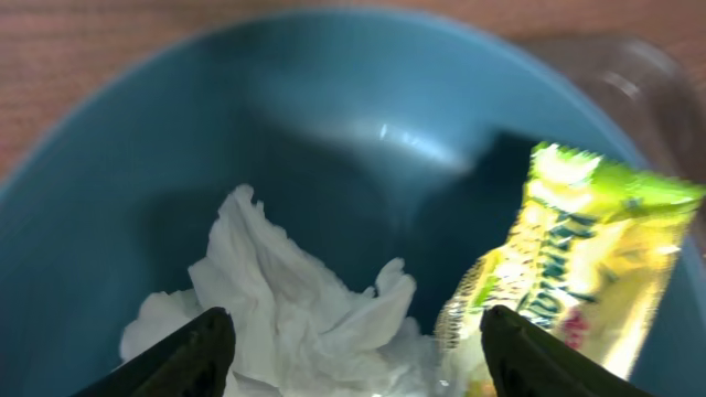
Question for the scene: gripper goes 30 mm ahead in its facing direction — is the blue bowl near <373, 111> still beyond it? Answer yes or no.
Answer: yes
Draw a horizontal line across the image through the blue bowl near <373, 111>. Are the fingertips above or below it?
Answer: In the image, the fingertips are below the blue bowl near <373, 111>.
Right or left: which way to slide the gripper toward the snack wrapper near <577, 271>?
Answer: Confirmed: right.
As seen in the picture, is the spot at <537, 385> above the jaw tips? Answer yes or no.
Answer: No.
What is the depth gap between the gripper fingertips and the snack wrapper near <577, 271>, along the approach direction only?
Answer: About 1.3 cm.
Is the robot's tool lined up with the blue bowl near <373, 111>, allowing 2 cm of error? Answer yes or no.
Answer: no
